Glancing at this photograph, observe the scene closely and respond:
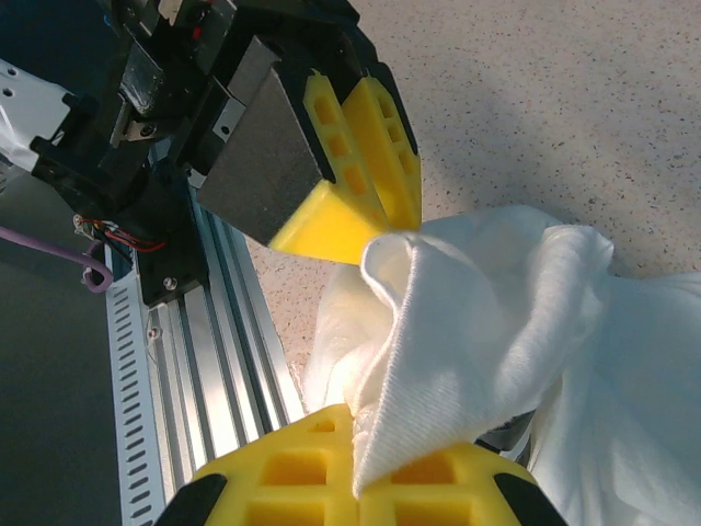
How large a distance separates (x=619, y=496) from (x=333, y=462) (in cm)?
20.7

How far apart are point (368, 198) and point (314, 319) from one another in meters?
0.238

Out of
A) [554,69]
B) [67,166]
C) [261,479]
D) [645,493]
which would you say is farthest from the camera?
[554,69]

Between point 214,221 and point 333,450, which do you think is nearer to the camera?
point 333,450

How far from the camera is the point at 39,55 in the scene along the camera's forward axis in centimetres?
57.4

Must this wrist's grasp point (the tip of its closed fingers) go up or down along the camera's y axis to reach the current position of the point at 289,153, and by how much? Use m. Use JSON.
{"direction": "up", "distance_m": 0.067}

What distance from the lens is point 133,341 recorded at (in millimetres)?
414

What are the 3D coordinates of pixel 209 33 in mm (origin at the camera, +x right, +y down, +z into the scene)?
(-42, -69, 126)

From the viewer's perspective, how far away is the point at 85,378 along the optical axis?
0.412 meters

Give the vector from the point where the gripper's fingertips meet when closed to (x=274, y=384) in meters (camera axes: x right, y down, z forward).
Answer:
(-0.064, 0.060, 0.255)

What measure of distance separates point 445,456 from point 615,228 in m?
0.316

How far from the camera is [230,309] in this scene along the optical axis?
400 mm

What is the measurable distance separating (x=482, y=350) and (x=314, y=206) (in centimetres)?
6.6

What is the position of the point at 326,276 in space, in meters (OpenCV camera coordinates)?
(-0.022, 0.008, 0.378)

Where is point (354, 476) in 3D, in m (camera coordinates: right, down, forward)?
(0.000, 0.031, 0.063)

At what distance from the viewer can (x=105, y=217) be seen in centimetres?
38.3

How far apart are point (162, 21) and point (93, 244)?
0.441 metres

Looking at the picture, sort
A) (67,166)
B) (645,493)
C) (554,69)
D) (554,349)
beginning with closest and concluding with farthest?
(554,349), (645,493), (67,166), (554,69)

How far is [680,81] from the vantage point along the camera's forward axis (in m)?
0.361

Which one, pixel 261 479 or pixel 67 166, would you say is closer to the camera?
pixel 261 479

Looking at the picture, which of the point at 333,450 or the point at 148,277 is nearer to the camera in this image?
the point at 333,450

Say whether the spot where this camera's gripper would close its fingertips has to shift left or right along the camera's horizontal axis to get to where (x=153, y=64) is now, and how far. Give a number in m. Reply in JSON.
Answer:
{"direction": "left", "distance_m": 0.060}

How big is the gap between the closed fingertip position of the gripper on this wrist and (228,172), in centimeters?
9.0

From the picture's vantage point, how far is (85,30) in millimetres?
572

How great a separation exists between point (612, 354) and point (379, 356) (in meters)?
0.224

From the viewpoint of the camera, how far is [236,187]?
13.9 cm

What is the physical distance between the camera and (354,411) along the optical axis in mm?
76
